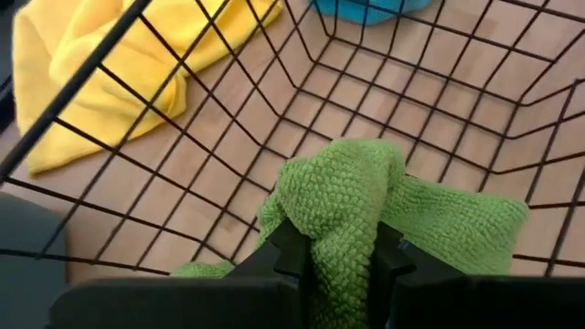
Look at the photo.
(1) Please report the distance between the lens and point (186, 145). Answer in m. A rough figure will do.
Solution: ~0.27 m
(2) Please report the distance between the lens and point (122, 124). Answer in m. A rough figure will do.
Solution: ~0.26 m
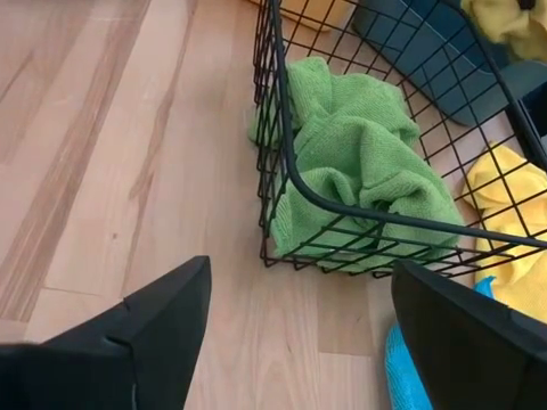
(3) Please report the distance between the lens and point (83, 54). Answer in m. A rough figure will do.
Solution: ~0.32 m
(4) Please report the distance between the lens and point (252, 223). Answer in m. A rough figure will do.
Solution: ~0.30 m
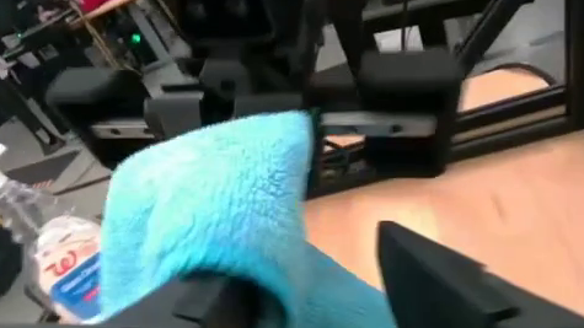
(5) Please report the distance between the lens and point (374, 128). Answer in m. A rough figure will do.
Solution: ~0.18 m
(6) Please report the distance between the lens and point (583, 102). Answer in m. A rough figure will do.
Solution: ~0.43 m
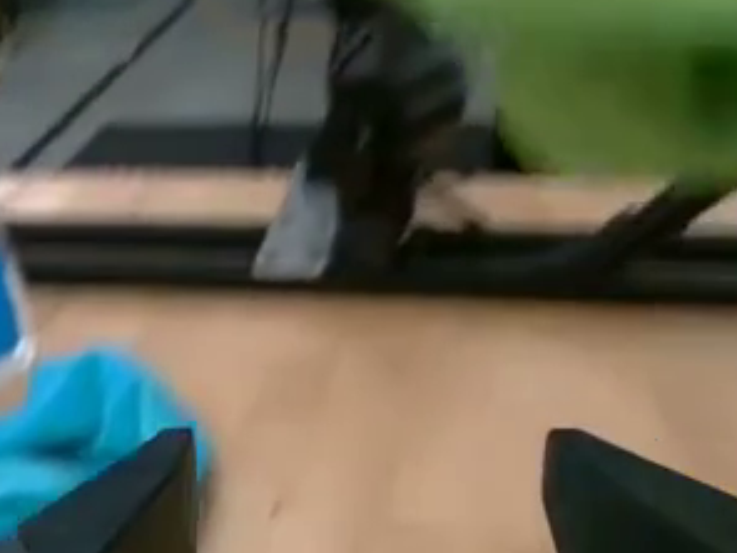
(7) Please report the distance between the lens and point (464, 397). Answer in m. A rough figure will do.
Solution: ~0.47 m
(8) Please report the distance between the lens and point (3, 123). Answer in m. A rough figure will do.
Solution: ~3.12 m
